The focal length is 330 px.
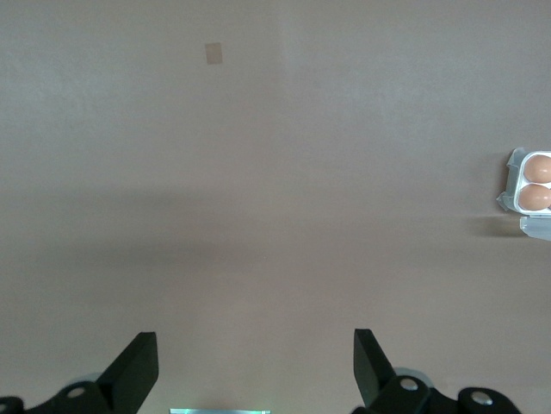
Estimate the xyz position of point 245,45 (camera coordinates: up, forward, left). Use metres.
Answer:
(0.246, 0.495, 0.048)

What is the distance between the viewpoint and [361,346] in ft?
0.452

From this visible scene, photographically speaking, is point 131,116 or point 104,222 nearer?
point 131,116

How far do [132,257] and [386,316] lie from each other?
45.7cm

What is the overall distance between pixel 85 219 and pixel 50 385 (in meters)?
0.337

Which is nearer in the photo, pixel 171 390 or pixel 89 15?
pixel 89 15

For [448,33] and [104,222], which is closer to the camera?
[448,33]

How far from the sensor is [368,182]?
0.544 metres

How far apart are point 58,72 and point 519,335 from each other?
0.899m

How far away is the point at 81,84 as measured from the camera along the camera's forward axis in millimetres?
504

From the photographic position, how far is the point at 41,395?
62.2 centimetres

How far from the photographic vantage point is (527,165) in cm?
50.7

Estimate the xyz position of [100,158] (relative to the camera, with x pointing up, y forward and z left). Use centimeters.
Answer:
(8.4, 52.8, 28.3)

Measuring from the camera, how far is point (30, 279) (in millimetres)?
571

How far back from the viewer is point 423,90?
1.684 feet

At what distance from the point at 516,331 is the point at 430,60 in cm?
50.6

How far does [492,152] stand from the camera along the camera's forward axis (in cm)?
53.7

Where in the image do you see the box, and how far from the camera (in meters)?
(511, 200), 0.529 meters
